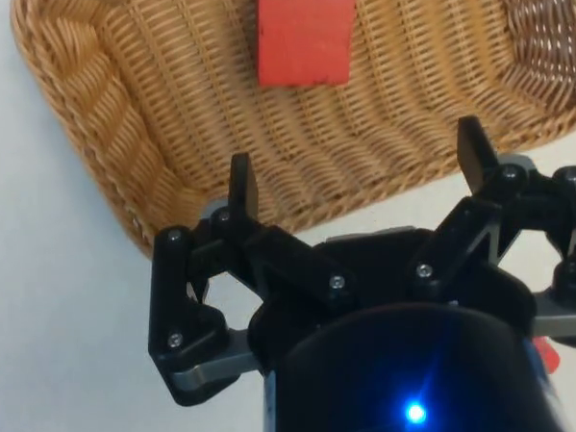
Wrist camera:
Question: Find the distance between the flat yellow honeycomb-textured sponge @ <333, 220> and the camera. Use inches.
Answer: I can't find the flat yellow honeycomb-textured sponge in this picture.

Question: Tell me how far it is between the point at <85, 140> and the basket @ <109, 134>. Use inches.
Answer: 0.7 inches.

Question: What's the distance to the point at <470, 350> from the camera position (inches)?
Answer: 4.4 inches.

